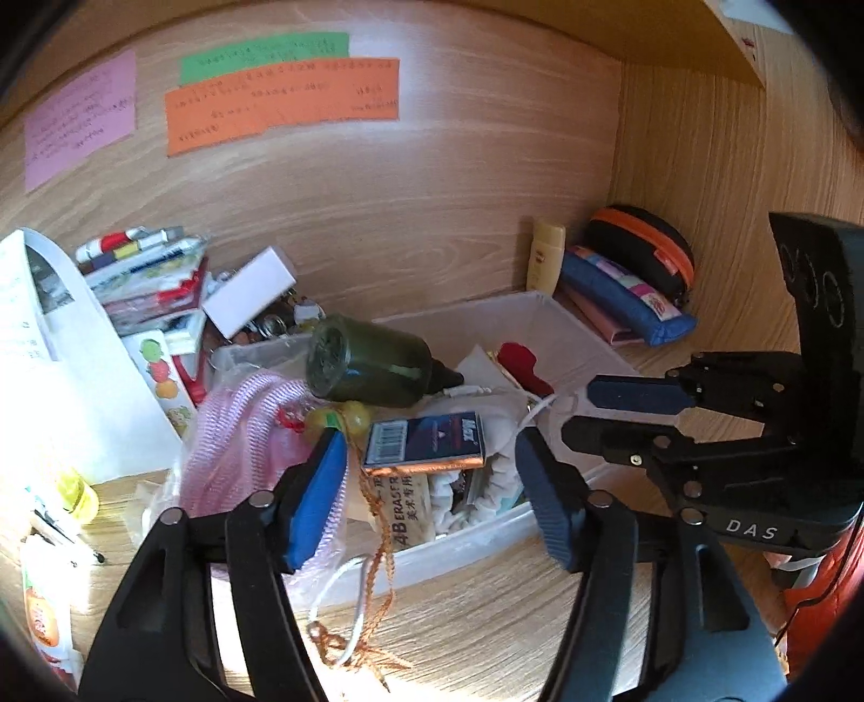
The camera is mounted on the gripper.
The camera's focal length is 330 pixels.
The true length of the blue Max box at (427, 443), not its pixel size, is 5 cm.
